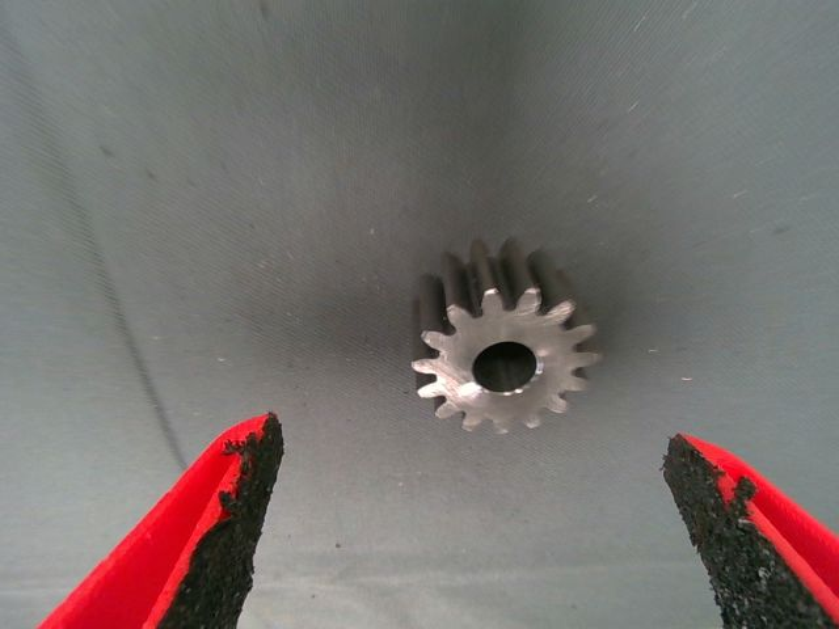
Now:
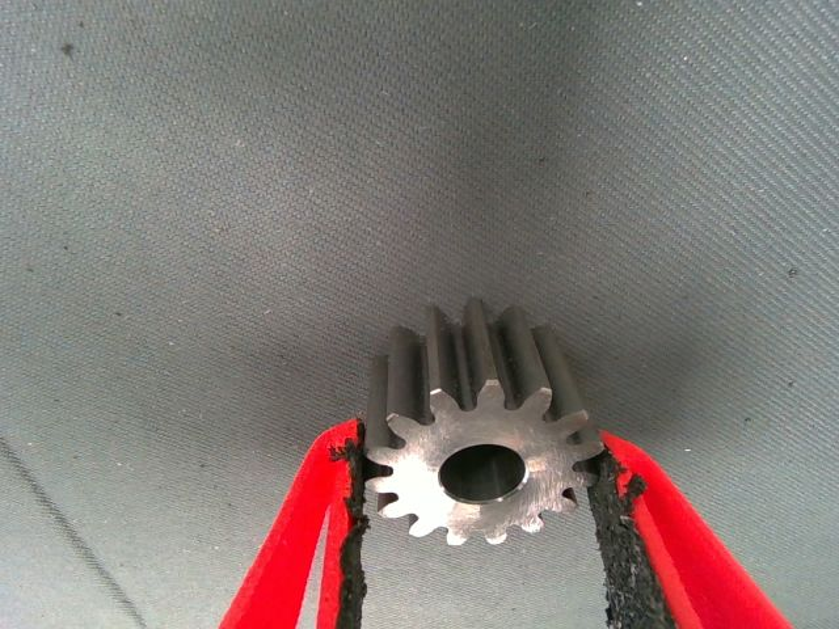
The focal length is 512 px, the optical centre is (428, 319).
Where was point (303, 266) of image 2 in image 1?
[406, 195]
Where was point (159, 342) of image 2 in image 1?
[278, 252]
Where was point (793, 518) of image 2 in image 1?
[764, 447]
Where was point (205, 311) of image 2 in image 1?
[321, 227]
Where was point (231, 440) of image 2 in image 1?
[318, 344]
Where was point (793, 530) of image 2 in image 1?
[763, 458]
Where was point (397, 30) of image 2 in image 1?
out of view
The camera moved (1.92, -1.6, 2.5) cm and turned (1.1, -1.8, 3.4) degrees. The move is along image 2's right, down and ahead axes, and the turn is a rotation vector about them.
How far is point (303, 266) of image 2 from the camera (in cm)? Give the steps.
Match in image 1: (406, 195)
Lens distortion: small
With the camera's turn undone = (406, 195) rotated by (-1.1, 1.8, -3.4) degrees = (415, 207)
Shift in x = 415 - 303 = 112 px
Pixels from centre = 415 - 428 = -13 px
Depth = (focal length * move right - pixels from centre * move ahead) / shift = (512 * 1.92 - (-13) * 2.5) / 112 = (983.04 - (-32.5)) / 112 = 1015.54 / 112 = 9.1 cm
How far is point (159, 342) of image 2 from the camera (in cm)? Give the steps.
Match in image 1: (278, 252)
Lens distortion: small
With the camera's turn undone = (278, 252) rotated by (-1.1, 1.8, -3.4) degrees = (292, 271)
Shift in x = 292 - 159 = 133 px
Pixels from centre = 292 - 428 = -136 px
Depth = (focal length * move right - pixels from centre * move ahead) / shift = (512 * 1.92 - (-136) * 2.5) / 133 = (983.04 - (-340)) / 133 = 1323.04 / 133 = 9.9 cm
